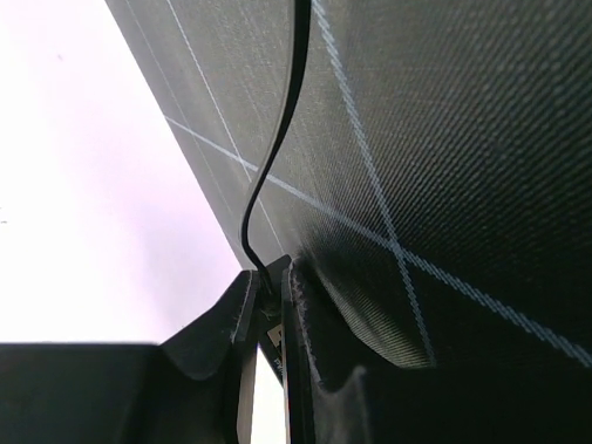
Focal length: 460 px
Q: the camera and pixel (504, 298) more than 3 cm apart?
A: yes
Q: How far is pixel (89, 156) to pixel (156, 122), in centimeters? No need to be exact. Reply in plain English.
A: roughly 7 cm
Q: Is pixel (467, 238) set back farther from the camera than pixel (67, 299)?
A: no
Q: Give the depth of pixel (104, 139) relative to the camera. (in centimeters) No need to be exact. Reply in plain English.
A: Looks like 40 cm.
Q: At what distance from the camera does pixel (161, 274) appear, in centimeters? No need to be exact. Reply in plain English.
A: About 46 cm.
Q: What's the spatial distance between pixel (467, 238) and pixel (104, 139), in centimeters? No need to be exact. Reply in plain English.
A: About 40 cm, straight-line.
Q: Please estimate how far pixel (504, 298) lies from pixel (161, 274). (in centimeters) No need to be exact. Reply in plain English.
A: Roughly 43 cm in a straight line.
